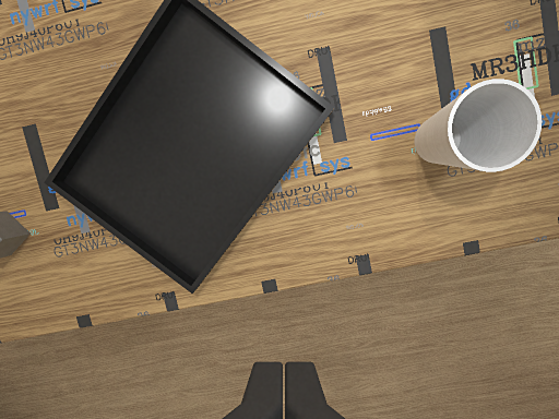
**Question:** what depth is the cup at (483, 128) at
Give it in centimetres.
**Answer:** Approximately 28.2 cm.

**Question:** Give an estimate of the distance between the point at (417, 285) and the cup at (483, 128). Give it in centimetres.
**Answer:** Approximately 92.5 cm.

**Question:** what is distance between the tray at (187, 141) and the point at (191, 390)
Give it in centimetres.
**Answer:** Approximately 115.1 cm.

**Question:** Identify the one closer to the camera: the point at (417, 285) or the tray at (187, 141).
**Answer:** The tray at (187, 141).

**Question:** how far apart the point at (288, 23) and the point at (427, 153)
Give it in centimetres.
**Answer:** Approximately 18.9 cm.

